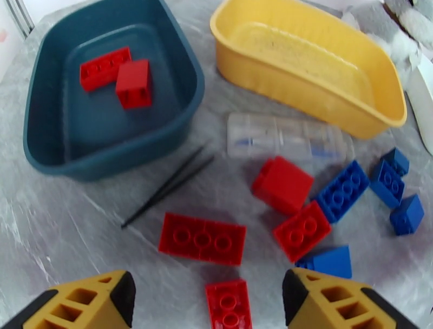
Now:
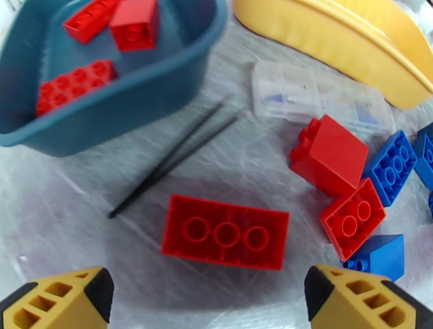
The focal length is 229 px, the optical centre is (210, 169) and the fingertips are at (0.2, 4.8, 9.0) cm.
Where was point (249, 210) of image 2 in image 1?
[217, 224]
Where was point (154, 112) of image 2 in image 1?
[154, 156]
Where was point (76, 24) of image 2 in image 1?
[89, 74]
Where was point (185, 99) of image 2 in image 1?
[176, 146]
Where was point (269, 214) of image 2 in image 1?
[231, 227]
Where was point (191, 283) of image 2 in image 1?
[179, 275]
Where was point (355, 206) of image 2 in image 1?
[302, 223]
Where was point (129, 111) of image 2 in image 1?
[137, 157]
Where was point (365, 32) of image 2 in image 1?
[319, 84]
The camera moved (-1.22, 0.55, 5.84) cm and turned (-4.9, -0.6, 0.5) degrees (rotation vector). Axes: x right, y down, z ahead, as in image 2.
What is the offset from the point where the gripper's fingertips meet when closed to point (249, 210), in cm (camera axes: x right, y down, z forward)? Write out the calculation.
Match in image 1: (217, 224)
Lens distortion: small
Without the rotation = (217, 224) rotated by (4.9, 0.6, -0.5) degrees = (220, 204)
Parallax in x = 220 - 249 = -29 px
Pixels from centre = 220 - 210 = 10 px
Depth = (focal length * move right - pixels from centre * move ahead) / parallax = (229 * (-1.22) - 10 * 5.84) / (-29) = (-279.38 - 58.4) / (-29) = -337.78 / (-29) = 11.6 cm
Right of the camera = (x - centre x) * depth / focal length = (249 - 210) * 11.6 / 229 = 2.0 cm
Down from the camera = (y - centre y) * depth / focal length = (210 - 169) * 11.6 / 229 = 2.1 cm
Offset = (right, down, depth) - fingertips = (2.0, 2.1, 11.6) - (0.2, 4.8, 9.0) = (1.8, -2.7, 2.6) cm
Between the fingers? no
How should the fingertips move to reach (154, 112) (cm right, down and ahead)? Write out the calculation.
Match in image 1: (154, 156)
Lens distortion: small
Without the rotation = (154, 156) rotated by (4.9, 0.6, -0.5) degrees = (156, 137)
Parallax in y = 137 - 112 = 25 px
Pixels from centre = 137 - 169 = -32 px
Depth = (focal length * move down - pixels from centre * move ahead) / parallax = (229 * 0.55 - (-32) * 5.84) / 25 = (125.95 - (-186.88)) / 25 = 312.83 / 25 = 12.5 cm
Right of the camera: about -3.2 cm
Down from the camera: about -3.3 cm
Offset = (right, down, depth) - fingertips = (-3.2, -3.3, 12.5) - (0.2, 4.8, 9.0) = (-3.4, -8.1, 3.5) cm
Between the fingers? no
